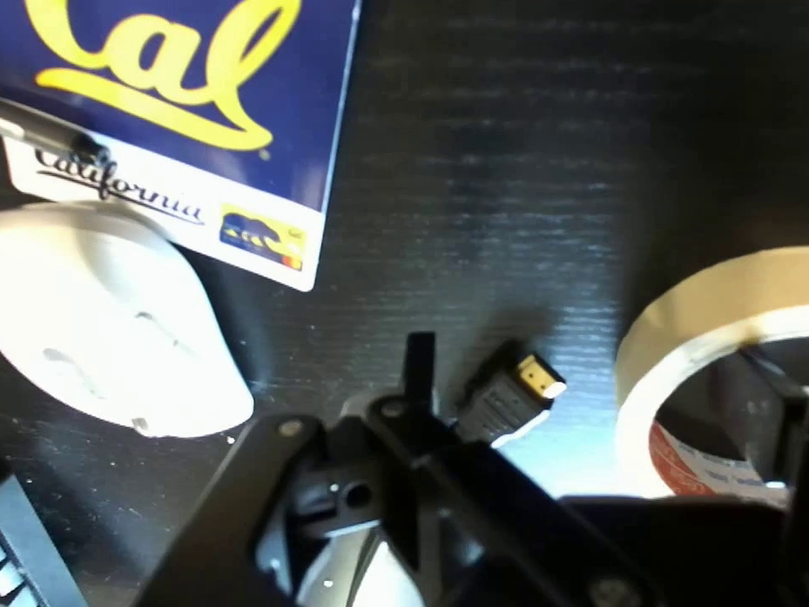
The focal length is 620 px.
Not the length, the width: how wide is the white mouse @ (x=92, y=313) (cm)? 6.4 centimetres
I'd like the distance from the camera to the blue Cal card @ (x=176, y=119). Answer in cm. 16.3 centimetres
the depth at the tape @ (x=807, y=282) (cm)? 15.2 centimetres
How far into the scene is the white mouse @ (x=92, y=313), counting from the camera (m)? 0.175 metres
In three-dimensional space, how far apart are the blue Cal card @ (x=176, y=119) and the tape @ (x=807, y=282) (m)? 0.166 metres
